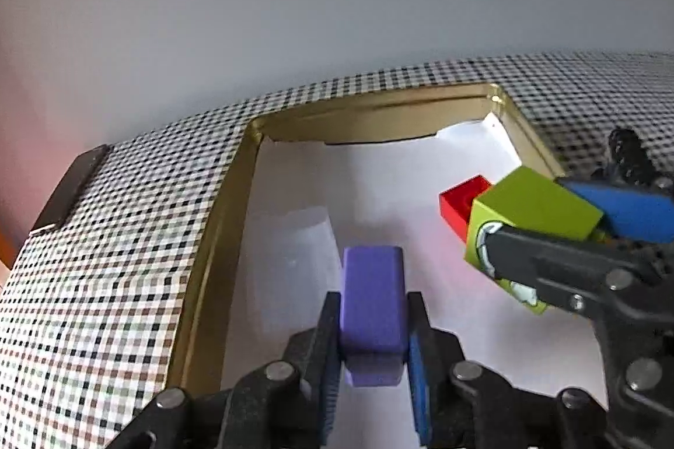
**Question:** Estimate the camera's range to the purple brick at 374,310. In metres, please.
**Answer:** around 0.098 m

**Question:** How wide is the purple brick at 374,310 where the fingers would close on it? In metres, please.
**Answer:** around 0.018 m

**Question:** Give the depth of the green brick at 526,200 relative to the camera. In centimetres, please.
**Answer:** around 10.8 cm

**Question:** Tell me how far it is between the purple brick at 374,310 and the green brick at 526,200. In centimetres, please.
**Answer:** around 6.0 cm

